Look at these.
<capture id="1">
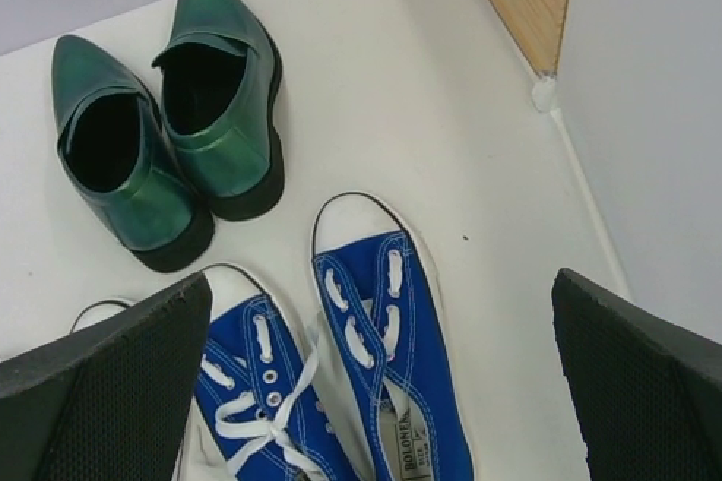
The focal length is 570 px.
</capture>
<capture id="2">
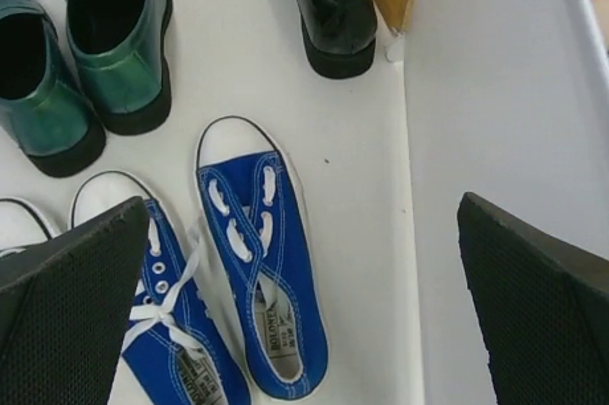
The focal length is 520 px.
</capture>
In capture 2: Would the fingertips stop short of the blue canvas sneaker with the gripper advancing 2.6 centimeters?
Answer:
Yes
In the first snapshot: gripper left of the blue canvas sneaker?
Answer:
No
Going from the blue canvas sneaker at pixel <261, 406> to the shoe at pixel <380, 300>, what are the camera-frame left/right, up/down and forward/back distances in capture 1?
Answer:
7.8 centimeters right / 6.6 centimeters up / 2.7 centimeters forward
